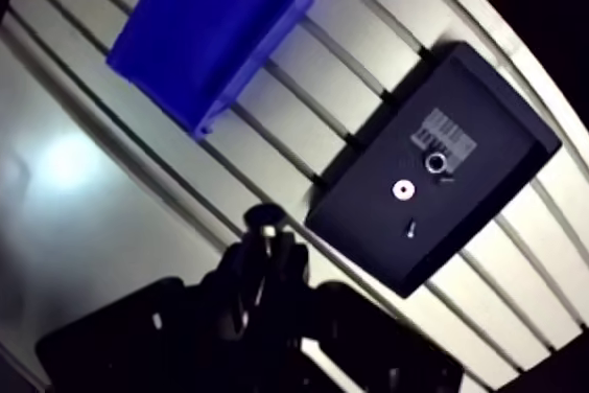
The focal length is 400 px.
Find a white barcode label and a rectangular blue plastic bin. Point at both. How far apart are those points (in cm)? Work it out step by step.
White barcode label: pixel (439, 135), depth ≈ 34.2 cm
Rectangular blue plastic bin: pixel (193, 48), depth ≈ 33.0 cm
Difference across the image ≈ 23.6 cm
Depth difference = 34.2 − 33.0 = 1.2 cm
Total distance = √(difference across the image² + depth difference²) = √(23.6² + 1.2²) = 23.6 cm
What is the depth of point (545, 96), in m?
0.32
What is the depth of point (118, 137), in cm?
37.3
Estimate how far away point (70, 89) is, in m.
0.35
